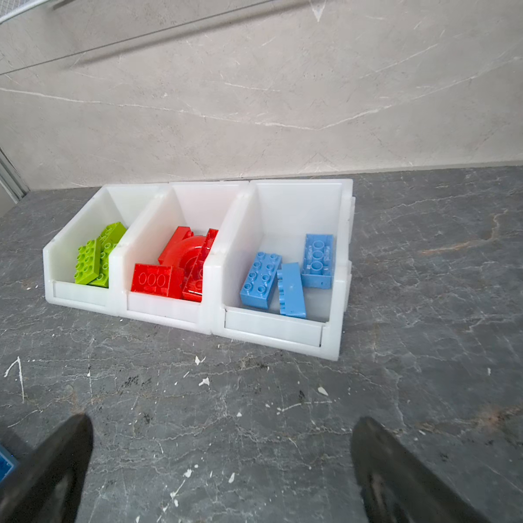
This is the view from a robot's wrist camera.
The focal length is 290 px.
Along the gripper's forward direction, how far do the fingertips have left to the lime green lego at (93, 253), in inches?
11.7 inches.
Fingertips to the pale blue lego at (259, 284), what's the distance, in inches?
9.3 inches.
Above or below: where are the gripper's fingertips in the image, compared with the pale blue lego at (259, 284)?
Below.
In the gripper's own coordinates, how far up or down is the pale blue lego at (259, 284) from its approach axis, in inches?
Down by 3.1 inches.
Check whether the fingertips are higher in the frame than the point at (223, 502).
Yes.
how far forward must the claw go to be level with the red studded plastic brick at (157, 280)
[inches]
8.9 inches.
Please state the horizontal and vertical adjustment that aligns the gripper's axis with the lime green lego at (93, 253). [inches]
Left by 6.6 inches, then down by 3.2 inches.
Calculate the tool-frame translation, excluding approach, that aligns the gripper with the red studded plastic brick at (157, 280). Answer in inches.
Left by 2.7 inches, then down by 3.1 inches.
